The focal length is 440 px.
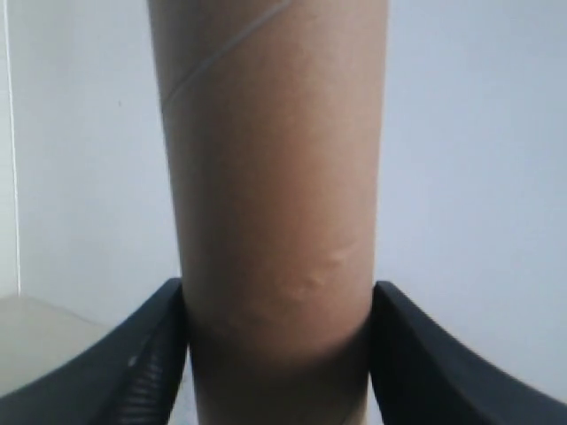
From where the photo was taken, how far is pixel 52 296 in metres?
0.916

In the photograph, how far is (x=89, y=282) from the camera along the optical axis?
0.853m

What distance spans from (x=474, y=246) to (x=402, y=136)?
154 mm

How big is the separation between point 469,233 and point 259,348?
18.81 inches

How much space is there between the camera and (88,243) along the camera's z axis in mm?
833

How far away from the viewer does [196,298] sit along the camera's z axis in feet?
0.321

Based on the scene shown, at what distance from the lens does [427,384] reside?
3.03 inches

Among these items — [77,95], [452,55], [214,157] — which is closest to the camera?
[214,157]

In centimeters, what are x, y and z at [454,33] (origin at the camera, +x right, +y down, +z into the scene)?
(19.1, -17.9, 48.9)

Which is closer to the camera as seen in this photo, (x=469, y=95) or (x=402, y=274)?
(x=469, y=95)

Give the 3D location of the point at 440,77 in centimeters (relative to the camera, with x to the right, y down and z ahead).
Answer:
(18.1, -13.4, 50.3)

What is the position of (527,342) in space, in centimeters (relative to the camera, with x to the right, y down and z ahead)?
(28.0, 16.9, 50.3)

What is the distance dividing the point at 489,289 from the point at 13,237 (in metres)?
0.907

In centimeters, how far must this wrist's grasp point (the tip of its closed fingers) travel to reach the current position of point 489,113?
44.9

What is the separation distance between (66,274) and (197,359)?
2.898ft

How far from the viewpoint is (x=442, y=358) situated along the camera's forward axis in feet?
0.259

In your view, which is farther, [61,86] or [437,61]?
[61,86]

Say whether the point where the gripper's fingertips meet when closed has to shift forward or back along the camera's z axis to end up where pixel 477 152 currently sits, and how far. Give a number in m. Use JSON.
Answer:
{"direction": "forward", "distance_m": 0.378}

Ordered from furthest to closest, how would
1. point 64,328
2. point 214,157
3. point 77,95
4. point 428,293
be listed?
1. point 64,328
2. point 77,95
3. point 428,293
4. point 214,157

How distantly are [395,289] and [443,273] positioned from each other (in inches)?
18.23

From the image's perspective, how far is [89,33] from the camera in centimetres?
72.9

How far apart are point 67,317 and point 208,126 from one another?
95.4 centimetres

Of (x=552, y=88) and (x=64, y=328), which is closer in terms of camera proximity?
(x=552, y=88)

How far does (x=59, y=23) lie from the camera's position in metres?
0.756

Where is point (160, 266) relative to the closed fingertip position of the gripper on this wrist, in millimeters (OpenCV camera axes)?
(-209, 92, 636)

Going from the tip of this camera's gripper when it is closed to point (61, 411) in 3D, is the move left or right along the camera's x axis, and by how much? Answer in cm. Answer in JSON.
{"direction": "left", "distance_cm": 3.0}

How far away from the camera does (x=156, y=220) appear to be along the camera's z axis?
74.3 cm
